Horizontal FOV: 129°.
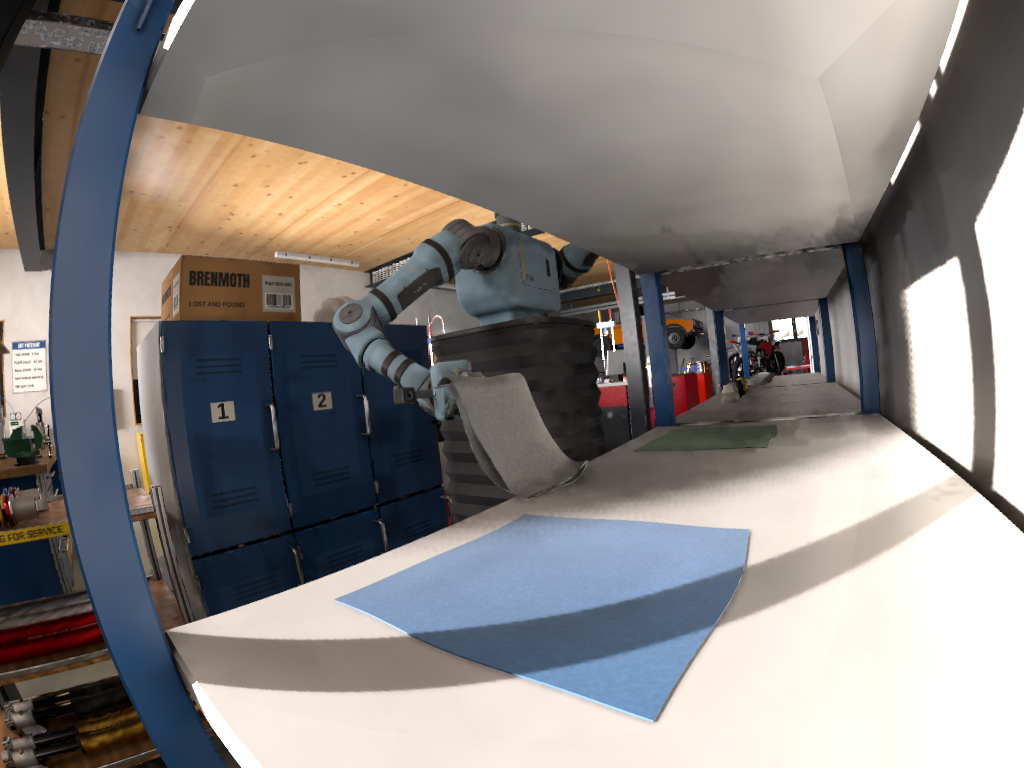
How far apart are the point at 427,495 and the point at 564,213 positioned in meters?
1.28

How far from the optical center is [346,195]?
466.4 centimetres

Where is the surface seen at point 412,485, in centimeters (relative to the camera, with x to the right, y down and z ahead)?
(-34.5, 35.2, 151.9)

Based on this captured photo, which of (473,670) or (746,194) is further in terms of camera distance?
(746,194)

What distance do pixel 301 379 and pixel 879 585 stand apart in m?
1.31

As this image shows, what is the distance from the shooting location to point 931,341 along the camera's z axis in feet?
1.24

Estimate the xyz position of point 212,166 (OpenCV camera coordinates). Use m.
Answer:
(-2.836, -2.059, 3.293)

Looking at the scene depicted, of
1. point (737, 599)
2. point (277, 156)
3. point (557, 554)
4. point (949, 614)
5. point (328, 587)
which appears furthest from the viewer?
point (277, 156)

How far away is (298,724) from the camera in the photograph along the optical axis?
0.13 m

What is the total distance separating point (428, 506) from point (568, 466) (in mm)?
1162

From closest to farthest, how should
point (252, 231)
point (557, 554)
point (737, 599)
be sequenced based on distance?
1. point (737, 599)
2. point (557, 554)
3. point (252, 231)

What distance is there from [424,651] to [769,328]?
17143 mm

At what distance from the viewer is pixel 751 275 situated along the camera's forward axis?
3.060 ft

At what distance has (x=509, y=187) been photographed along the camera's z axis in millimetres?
414

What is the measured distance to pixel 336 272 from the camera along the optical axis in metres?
7.51

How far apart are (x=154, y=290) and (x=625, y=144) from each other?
22.498 feet

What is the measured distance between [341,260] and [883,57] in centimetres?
773.0

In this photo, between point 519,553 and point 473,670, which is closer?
point 473,670

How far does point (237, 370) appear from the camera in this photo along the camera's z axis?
1041mm

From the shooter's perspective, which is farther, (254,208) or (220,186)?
(254,208)

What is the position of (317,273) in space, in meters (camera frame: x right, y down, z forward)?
(-3.356, -1.907, 7.176)

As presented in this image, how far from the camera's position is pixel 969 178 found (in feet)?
0.66

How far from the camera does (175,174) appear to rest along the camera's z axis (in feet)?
10.47
